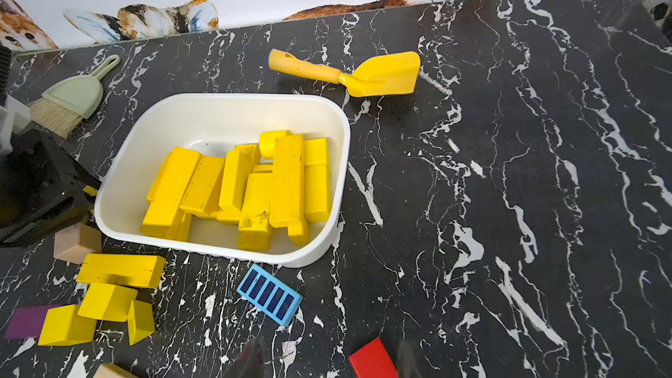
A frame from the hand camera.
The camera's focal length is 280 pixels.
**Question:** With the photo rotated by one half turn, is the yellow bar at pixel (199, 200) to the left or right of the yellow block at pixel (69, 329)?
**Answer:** left

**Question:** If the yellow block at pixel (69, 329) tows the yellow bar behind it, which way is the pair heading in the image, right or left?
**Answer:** left

